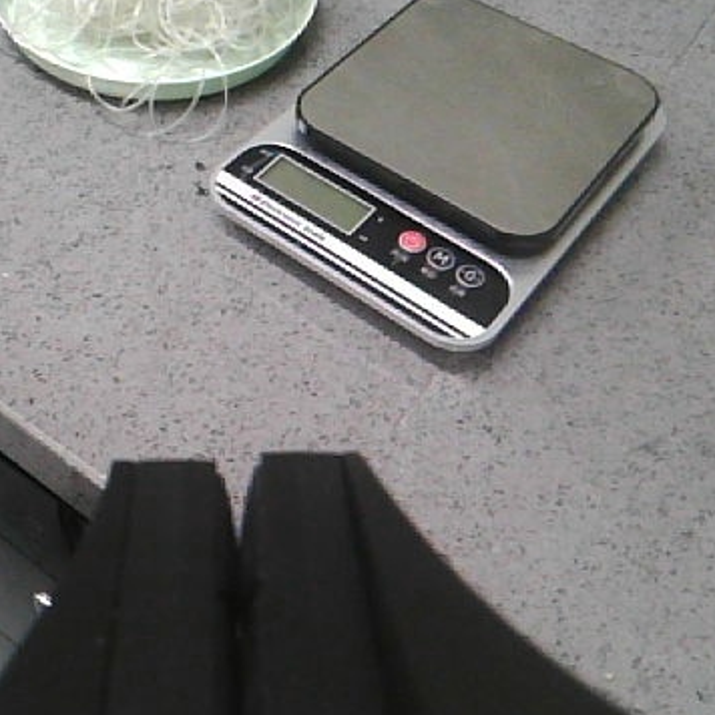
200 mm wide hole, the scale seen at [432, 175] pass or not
Yep.

